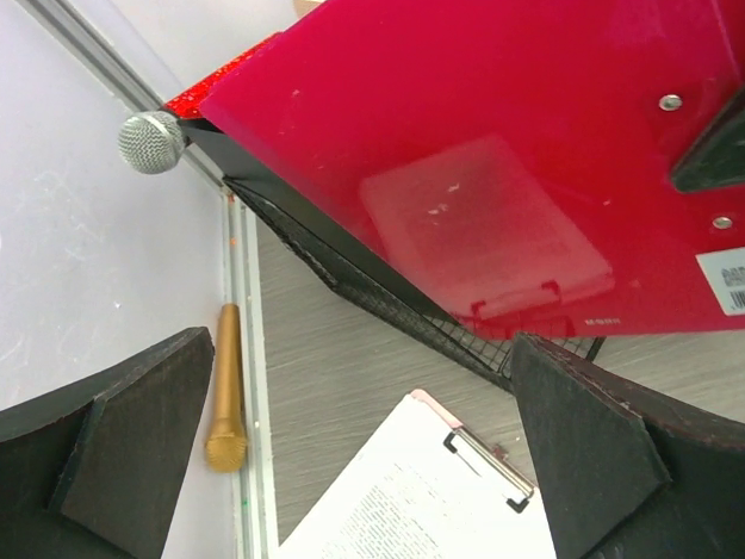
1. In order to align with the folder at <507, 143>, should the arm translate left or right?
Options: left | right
right
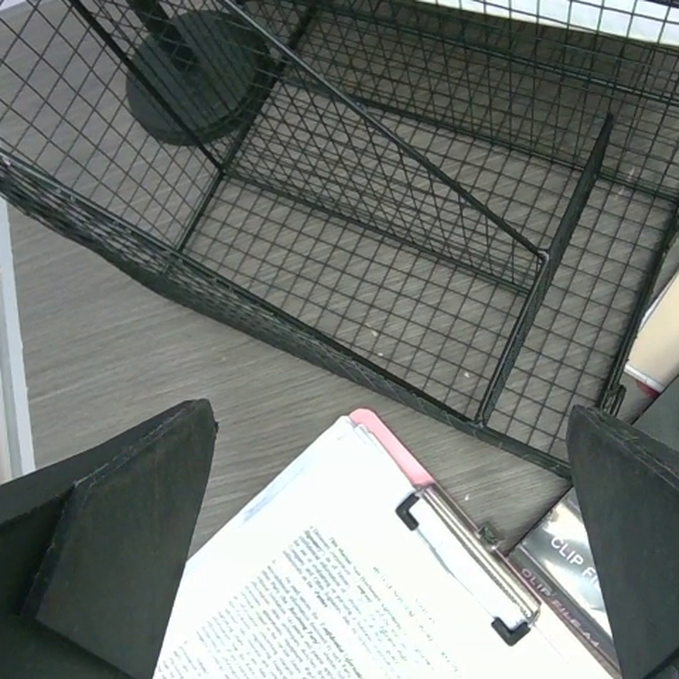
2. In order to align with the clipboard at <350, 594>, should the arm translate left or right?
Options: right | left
left
